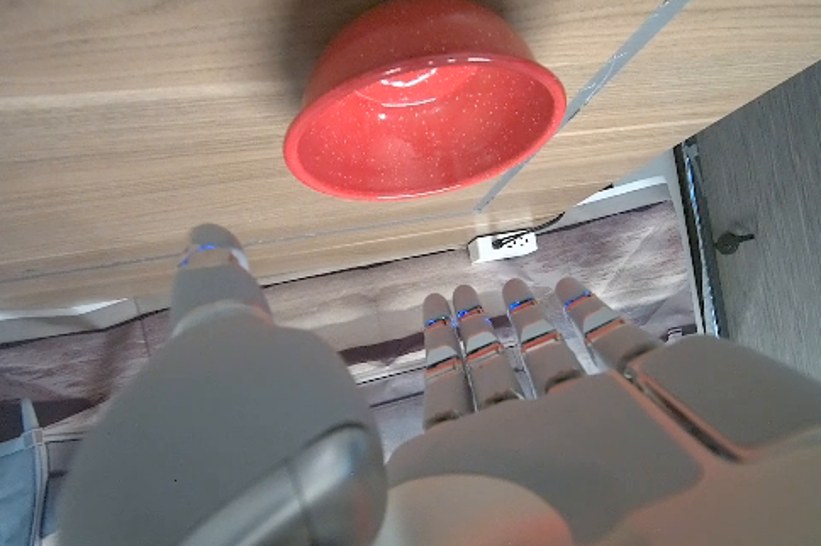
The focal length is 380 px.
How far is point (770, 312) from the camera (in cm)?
156.3
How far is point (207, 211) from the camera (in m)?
0.399
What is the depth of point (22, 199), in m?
0.306
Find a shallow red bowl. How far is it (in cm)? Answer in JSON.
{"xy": [423, 99], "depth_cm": 26.7}
